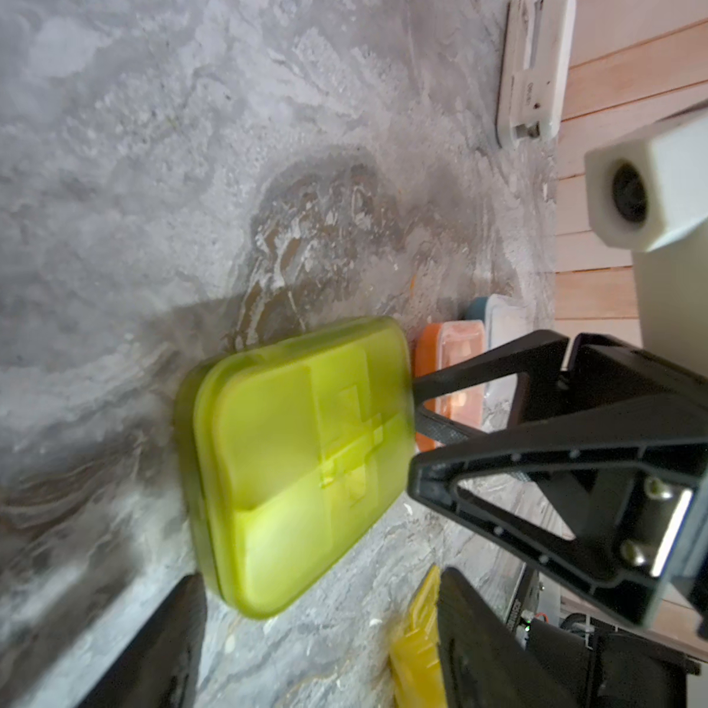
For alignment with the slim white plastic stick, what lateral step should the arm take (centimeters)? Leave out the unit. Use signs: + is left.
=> -14.8
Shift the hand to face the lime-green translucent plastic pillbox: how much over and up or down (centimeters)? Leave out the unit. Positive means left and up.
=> (0.8, 1.4)
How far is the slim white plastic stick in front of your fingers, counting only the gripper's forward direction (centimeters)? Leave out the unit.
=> 26.9
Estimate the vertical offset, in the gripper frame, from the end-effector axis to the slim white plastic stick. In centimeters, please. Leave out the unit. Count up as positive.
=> 13.4
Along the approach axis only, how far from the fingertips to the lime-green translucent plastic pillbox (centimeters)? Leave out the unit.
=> 2.4
